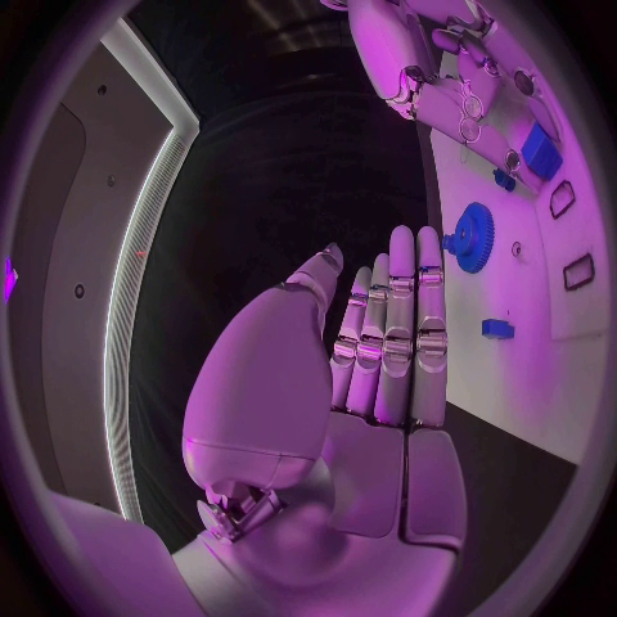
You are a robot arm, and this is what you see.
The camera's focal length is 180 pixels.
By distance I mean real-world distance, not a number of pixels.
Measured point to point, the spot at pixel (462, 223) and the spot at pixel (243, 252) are 720 mm apart.
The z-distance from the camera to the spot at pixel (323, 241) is 613 mm.
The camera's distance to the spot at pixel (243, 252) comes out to 692 mm.
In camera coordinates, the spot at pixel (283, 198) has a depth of 688 mm.
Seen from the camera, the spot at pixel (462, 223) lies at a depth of 139 mm.
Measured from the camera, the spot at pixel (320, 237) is 618 mm away.
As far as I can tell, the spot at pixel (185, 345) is 701 mm from the camera.
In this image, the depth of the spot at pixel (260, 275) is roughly 655 mm.
